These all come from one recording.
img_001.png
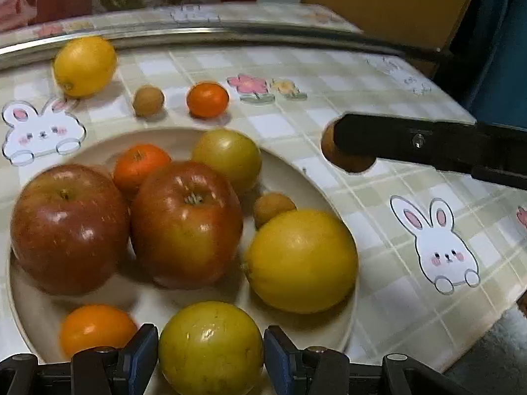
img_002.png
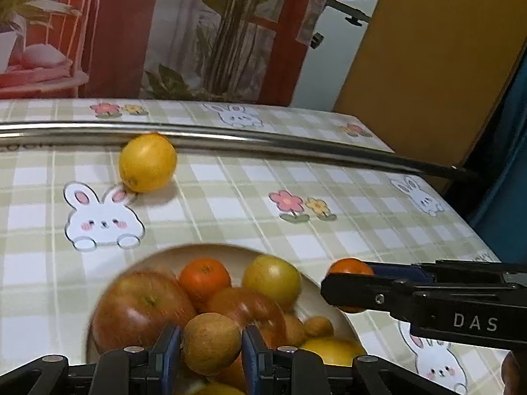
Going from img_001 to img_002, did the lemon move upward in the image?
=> no
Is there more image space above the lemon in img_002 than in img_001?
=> yes
